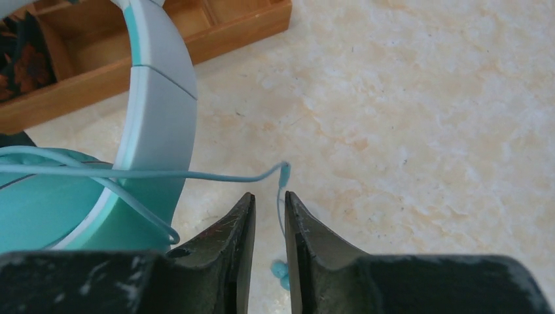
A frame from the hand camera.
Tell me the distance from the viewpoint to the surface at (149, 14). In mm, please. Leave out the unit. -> 90
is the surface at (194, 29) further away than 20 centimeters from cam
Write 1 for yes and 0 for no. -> 1
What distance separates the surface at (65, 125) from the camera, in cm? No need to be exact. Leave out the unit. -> 32
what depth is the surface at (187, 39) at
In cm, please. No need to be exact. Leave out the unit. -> 30
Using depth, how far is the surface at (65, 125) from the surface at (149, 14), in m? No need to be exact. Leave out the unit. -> 0.30
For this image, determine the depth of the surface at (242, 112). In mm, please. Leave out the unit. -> 336
